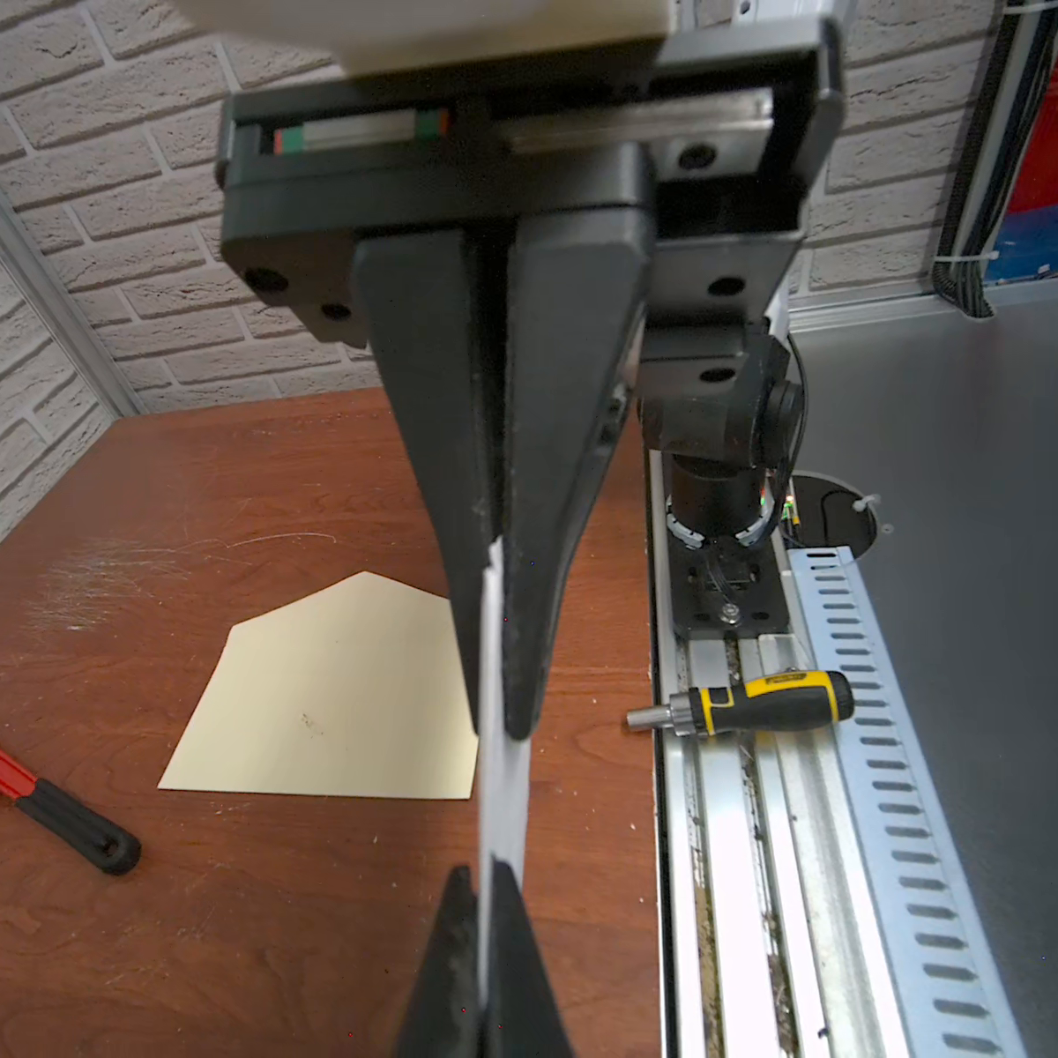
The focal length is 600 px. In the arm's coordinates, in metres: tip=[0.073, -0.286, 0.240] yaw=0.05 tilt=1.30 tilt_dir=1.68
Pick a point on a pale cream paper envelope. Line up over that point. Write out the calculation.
Pale cream paper envelope: pixel (335, 696)
Spot straight below the gripper: below the picture
Offset right in the picture ≈ -0.153 m
Offset up in the picture ≈ 0.213 m
Picture right, in the arm's axes = (cos(yaw), sin(yaw)) = (cos(0.05), sin(0.05)) = (0.999, 0.050)
Picture up, in the arm's axes = (-sin(yaw), cos(yaw)) = (-0.050, 0.999)
Move = offset right · picture right + offset up · picture up = -0.153 · (0.999, 0.050) + 0.213 · (-0.050, 0.999) = (-0.163, 0.205) m
New position = tip + move = (0.073, -0.286) + (-0.163, 0.205) = (-0.090, -0.081) m
Length of the move = √((-0.163)² + 0.205²) = 0.262 m
Lined up to begin with (within 0.02 m)? 0.262 ≥ 0.02, so no
